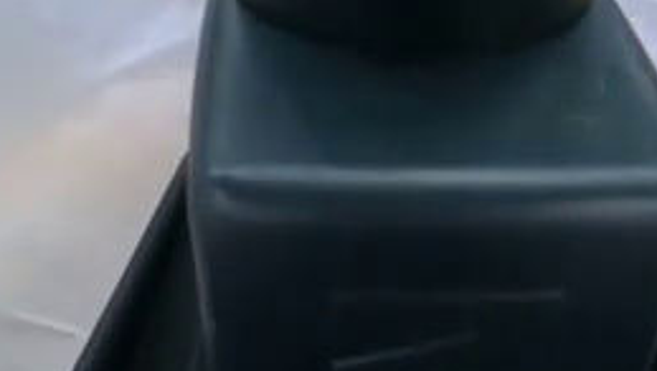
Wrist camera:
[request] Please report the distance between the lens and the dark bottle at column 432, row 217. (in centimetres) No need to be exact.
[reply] 6 centimetres
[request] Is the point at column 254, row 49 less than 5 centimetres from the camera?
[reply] no
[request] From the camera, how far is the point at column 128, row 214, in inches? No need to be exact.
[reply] 8 inches
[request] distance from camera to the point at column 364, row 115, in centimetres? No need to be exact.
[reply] 6 centimetres
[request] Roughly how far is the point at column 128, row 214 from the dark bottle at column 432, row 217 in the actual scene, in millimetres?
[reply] 166 millimetres
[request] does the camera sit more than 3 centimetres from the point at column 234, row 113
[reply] yes
